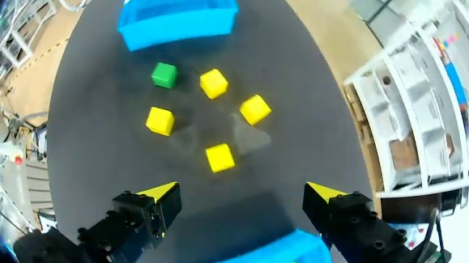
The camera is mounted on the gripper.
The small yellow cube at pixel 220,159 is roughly 3.1 cm across.
